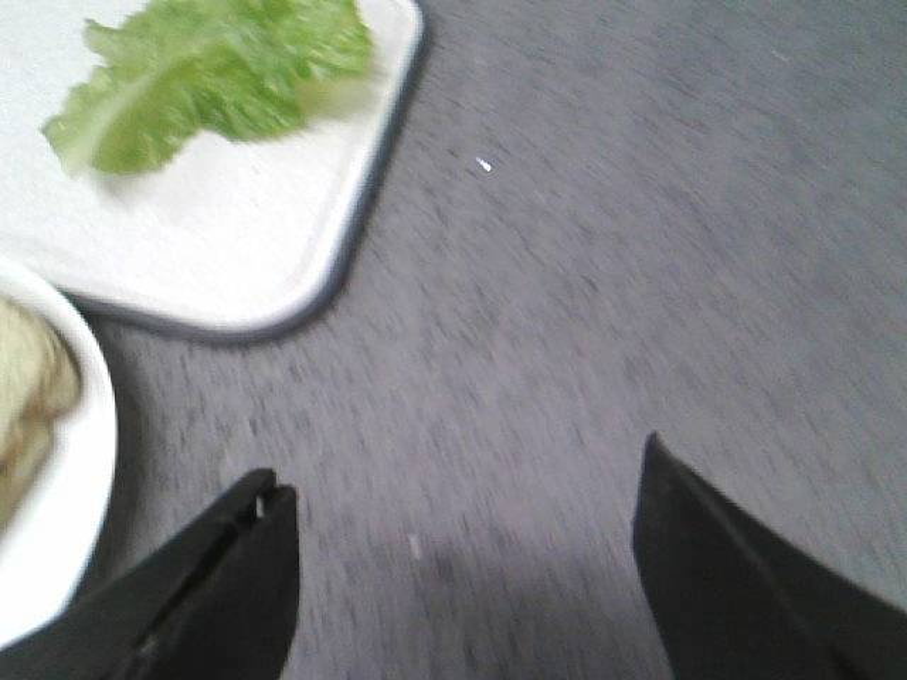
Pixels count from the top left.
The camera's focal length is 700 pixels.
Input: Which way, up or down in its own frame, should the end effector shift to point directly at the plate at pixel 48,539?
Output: down
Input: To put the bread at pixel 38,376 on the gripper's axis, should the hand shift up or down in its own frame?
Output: down
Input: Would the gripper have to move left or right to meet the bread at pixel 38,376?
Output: left
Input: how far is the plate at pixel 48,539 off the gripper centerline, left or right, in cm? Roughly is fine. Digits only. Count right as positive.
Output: -13
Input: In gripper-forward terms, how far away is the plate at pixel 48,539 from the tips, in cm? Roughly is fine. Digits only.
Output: 9
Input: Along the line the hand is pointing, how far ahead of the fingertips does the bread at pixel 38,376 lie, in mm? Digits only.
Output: 119
